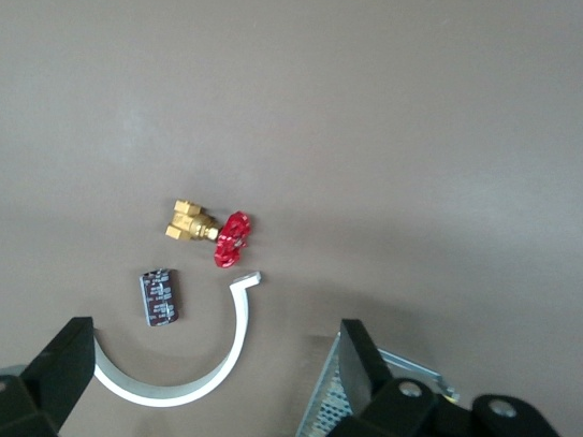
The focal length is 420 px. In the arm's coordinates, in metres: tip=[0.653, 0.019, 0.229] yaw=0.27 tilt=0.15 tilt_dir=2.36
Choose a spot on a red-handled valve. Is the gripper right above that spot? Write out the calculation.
Red-handled valve: at (214, 232)
Spot straight below the gripper: (251, 259)
Gap right in the picture ≈ -0.031 m
Gap up in the picture ≈ 0.028 m
Picture right, in the arm's axes = (cos(yaw), sin(yaw)) = (cos(0.27), sin(0.27)) = (0.964, 0.267)
Picture up, in the arm's axes = (-sin(yaw), cos(yaw)) = (-0.267, 0.964)
Move = gap right × picture right + gap up × picture up = -0.031 × (0.964, 0.267) + 0.028 × (-0.267, 0.964) = (-0.037, 0.019) m
Goal = tip + move = (0.653, 0.019) + (-0.037, 0.019) = (0.616, 0.038) m
Length of the move = √((-0.037)² + 0.019²) = 0.042 m
Lined up (within 0.02 m)? 0.042 ≥ 0.02, so no
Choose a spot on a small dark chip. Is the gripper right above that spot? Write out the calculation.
Small dark chip: at (159, 297)
Spot straight below the gripper: (251, 259)
Gap right in the picture ≈ -0.083 m
Gap up in the picture ≈ -0.031 m
Picture right, in the arm's axes = (cos(yaw), sin(yaw)) = (cos(0.27), sin(0.27)) = (0.964, 0.267)
Picture up, in the arm's axes = (-sin(yaw), cos(yaw)) = (-0.267, 0.964)
Move = gap right × picture right + gap up × picture up = -0.083 × (0.964, 0.267) + (-0.031) × (-0.267, 0.964) = (-0.072, -0.052) m
Goal = tip + move = (0.653, 0.019) + (-0.072, -0.052) = (0.581, -0.033) m
Length of the move = √((-0.072)² + (-0.052)²) = 0.089 m
Lined up (within 0.02 m)? 0.089 ≥ 0.02, so no
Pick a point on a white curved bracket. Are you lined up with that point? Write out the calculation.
White curved bracket: at (210, 377)
Spot straight below the gripper: (251, 259)
Gap right in the picture ≈ -0.039 m
Gap up in the picture ≈ -0.107 m
Picture right, in the arm's axes = (cos(yaw), sin(yaw)) = (cos(0.27), sin(0.27)) = (0.964, 0.267)
Picture up, in the arm's axes = (-sin(yaw), cos(yaw)) = (-0.267, 0.964)
Move = gap right × picture right + gap up × picture up = -0.039 × (0.964, 0.267) + (-0.107) × (-0.267, 0.964) = (-0.009, -0.114) m
Goal = tip + move = (0.653, 0.019) + (-0.009, -0.114) = (0.644, -0.095) m
Length of the move = √((-0.009)² + (-0.114)²) = 0.114 m
Lined up (within 0.02 m)? 0.114 ≥ 0.02, so no
